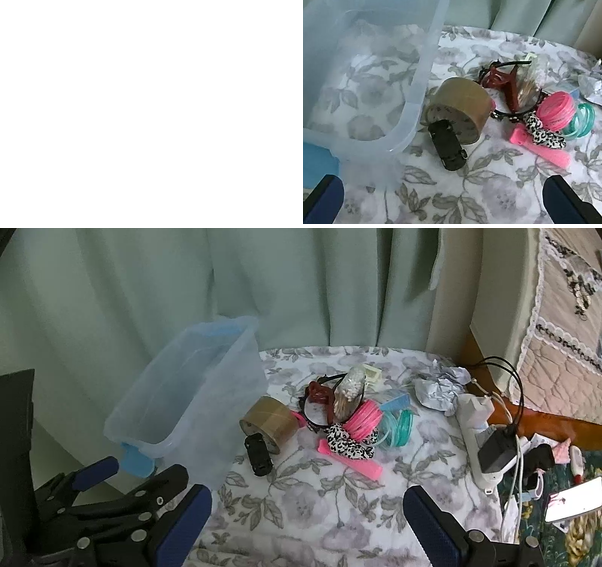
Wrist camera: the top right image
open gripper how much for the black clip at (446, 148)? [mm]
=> 34
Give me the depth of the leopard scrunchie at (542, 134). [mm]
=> 313
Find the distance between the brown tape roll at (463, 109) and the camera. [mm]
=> 297
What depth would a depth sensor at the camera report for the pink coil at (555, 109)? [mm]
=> 316
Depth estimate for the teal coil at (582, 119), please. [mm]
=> 335
